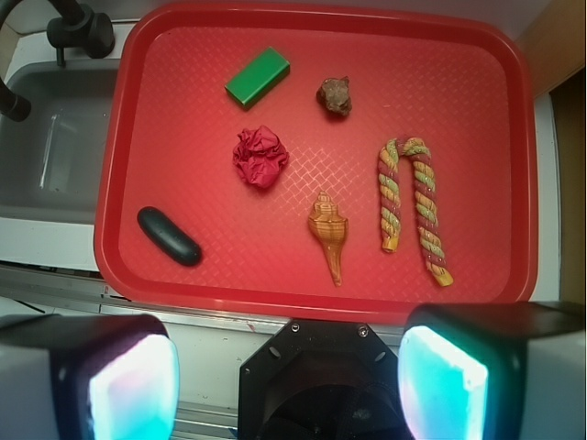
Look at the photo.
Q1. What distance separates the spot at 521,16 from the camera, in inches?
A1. 10.8 inches

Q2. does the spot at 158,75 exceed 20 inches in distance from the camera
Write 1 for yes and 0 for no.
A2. 0

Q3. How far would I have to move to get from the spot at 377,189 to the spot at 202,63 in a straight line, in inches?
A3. 8.7 inches

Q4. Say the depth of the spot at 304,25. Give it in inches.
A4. 12.1 inches

